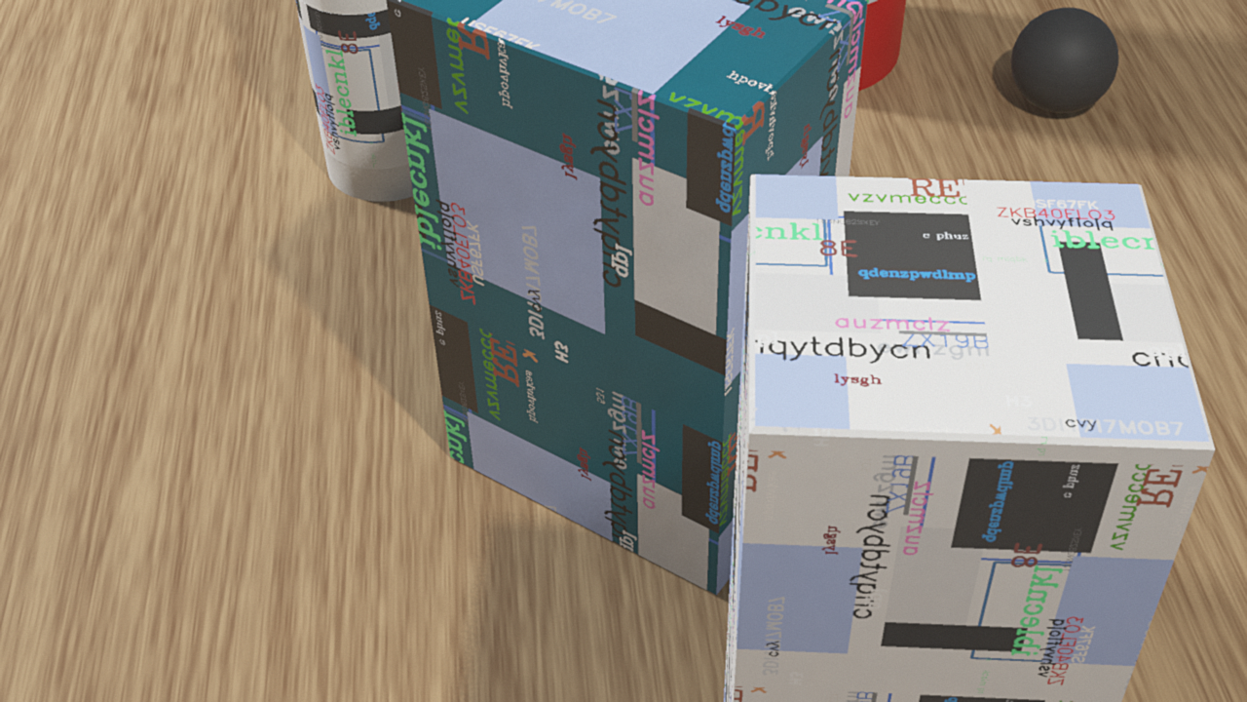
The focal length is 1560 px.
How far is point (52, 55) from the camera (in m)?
0.646
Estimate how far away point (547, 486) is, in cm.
45.9
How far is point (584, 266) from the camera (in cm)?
38.6
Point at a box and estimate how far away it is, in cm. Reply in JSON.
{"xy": [610, 236], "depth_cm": 37.4}
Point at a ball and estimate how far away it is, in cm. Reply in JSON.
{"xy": [1065, 59], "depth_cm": 57.7}
